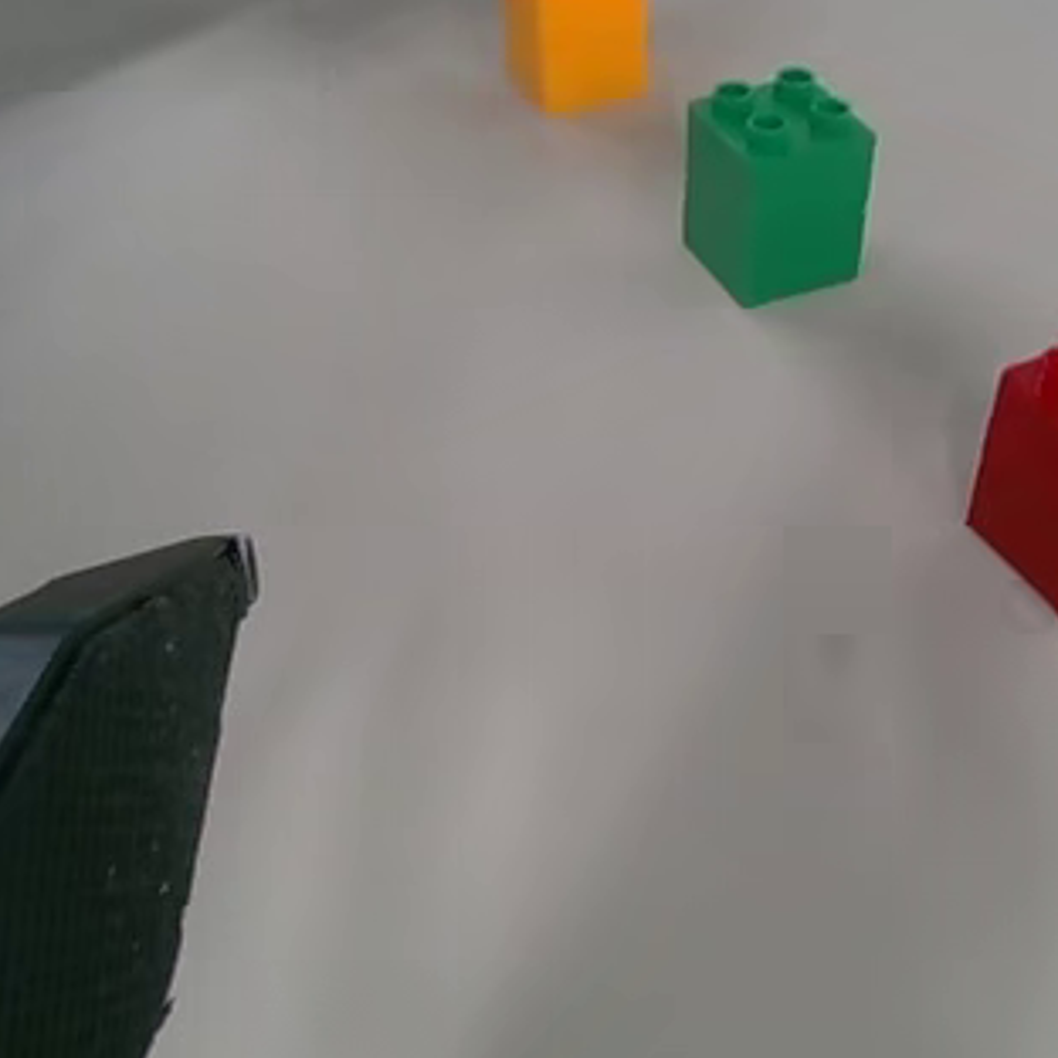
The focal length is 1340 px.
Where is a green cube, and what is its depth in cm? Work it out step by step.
Position in the image: (778, 198)
Edges: (779, 76), (779, 296)
Size in pixels = 296 - 76 = 220 px
True size ≈ 5.0 cm
Depth = focal length * true size / size in pixels = 1340 * 5.0 / 220 = 30.5 cm
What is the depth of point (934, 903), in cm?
19.3
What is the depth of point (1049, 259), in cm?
32.4
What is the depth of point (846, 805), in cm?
20.6
